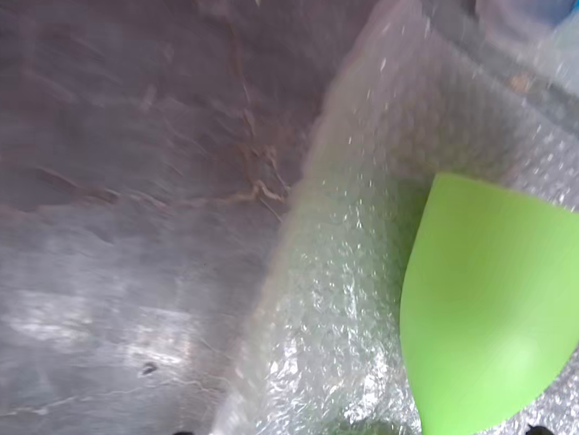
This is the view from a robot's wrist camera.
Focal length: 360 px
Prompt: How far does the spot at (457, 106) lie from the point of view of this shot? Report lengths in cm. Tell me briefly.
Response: Roughly 17.9 cm from the viewpoint.

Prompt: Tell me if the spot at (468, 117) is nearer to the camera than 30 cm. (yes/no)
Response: yes

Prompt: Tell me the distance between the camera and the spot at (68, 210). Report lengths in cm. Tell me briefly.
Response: Estimated at 15.8 cm.

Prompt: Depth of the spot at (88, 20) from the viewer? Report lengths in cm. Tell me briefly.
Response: 14.9 cm.

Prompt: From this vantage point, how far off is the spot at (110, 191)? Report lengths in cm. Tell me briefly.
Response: Depth: 15.9 cm.

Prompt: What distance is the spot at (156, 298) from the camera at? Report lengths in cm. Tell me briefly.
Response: Depth: 16.9 cm.

